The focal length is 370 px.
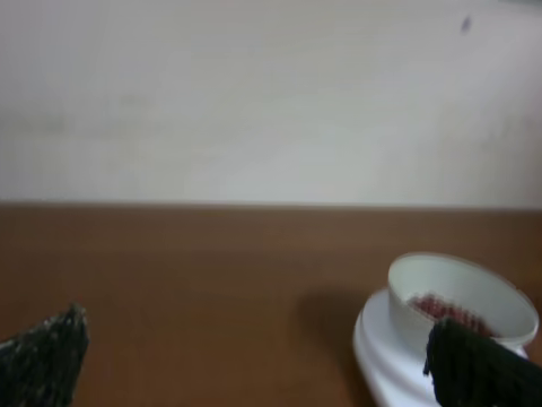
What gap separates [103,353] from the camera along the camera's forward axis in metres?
0.324

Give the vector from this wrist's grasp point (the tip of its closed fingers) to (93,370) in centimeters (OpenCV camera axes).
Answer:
(-14.9, 10.8, 21.2)

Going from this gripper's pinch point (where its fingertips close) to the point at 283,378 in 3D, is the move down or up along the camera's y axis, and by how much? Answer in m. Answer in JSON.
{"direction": "down", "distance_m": 0.121}

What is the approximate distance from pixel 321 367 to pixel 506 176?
640mm

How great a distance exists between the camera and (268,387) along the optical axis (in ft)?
1.028

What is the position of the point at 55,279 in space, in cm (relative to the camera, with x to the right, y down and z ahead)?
(-24.4, 8.6, 40.7)

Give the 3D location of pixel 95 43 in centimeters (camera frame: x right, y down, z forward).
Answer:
(-24.8, -22.6, 51.0)

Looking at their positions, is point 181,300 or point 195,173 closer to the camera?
point 181,300

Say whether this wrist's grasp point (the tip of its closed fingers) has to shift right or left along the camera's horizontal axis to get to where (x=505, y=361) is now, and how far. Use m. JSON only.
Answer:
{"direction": "right", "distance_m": 0.048}

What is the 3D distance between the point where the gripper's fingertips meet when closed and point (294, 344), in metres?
0.288

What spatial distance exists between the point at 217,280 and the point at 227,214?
0.619 feet

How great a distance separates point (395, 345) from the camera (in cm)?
32.0

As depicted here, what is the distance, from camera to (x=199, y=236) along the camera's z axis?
0.537m

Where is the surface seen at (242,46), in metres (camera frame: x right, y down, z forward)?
(-0.044, -0.237, 0.553)

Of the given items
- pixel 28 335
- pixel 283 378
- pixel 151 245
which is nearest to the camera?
pixel 28 335

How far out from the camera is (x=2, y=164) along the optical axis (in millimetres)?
544

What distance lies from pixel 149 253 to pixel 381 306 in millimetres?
296

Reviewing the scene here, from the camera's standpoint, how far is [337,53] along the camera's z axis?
23.12 inches

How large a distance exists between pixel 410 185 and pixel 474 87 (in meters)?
0.206

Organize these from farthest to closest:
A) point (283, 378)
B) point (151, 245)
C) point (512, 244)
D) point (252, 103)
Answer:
point (512, 244)
point (252, 103)
point (151, 245)
point (283, 378)

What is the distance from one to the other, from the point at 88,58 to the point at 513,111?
0.744 meters

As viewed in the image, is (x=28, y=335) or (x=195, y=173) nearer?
(x=28, y=335)

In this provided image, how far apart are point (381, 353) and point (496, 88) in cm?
58.6

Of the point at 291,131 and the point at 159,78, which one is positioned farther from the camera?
the point at 291,131

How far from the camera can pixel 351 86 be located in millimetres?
614

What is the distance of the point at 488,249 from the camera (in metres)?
0.608

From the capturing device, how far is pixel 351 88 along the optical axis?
0.615 m
